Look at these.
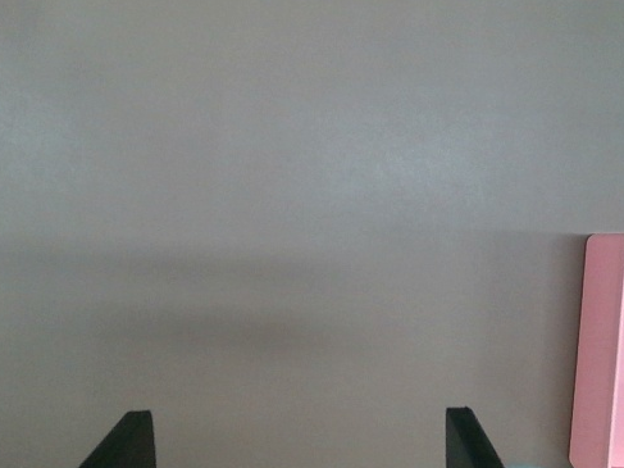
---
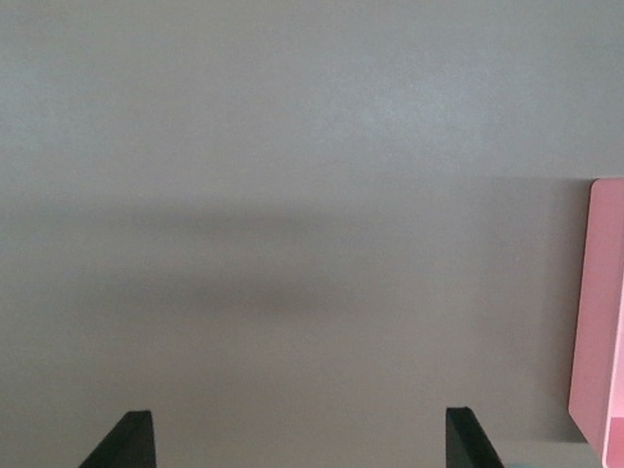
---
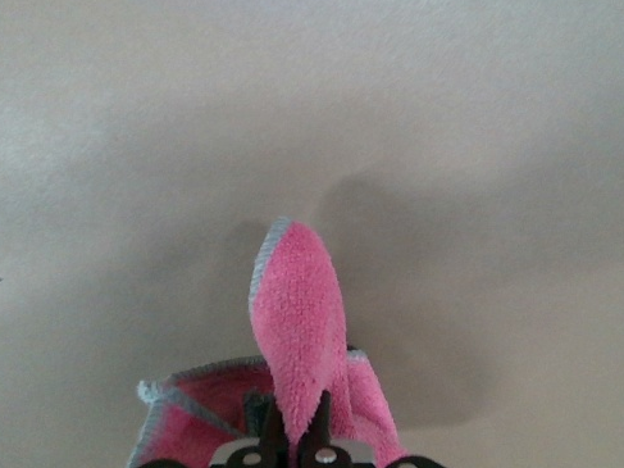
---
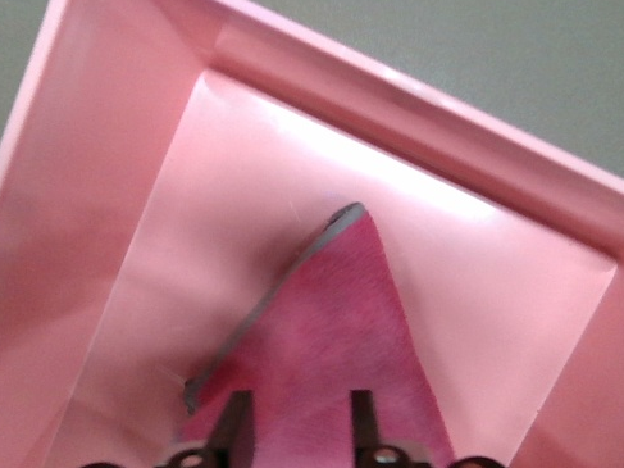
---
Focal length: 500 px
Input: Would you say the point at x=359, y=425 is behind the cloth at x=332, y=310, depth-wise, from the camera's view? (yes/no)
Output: no
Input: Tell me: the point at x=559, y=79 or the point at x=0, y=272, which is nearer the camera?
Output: point at x=0, y=272
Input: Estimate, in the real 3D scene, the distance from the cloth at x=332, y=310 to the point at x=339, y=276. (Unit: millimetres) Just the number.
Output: 17
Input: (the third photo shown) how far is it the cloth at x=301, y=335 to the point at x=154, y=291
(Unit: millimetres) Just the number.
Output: 102
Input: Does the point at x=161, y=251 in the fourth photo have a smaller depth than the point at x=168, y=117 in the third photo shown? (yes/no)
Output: no
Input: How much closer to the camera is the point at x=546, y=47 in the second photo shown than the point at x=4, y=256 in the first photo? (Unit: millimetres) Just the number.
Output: 87
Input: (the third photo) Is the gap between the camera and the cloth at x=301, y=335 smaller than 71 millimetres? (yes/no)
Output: no
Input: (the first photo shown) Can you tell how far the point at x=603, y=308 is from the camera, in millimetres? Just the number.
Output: 553
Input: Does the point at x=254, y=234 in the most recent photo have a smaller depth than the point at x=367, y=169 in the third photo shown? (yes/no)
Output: no
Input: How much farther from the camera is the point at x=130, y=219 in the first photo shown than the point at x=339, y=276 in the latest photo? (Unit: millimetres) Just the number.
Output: 400
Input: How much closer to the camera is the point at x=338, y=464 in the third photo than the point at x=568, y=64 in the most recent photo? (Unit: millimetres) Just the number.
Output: 111
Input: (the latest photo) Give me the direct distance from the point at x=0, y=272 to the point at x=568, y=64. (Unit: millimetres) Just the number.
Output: 245
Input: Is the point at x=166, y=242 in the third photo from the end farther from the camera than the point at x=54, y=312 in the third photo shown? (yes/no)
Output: yes
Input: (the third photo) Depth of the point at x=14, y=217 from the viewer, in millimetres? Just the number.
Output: 214
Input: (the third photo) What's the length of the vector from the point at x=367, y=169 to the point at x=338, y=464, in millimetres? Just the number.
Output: 120
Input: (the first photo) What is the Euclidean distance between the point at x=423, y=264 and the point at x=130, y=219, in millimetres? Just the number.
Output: 369
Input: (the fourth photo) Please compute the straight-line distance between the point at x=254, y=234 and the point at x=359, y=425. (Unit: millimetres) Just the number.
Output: 123
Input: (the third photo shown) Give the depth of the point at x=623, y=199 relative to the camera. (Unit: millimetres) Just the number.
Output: 202
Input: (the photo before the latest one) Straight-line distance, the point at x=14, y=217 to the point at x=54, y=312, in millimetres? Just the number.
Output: 46
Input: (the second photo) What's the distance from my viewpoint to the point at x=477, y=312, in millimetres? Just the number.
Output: 595
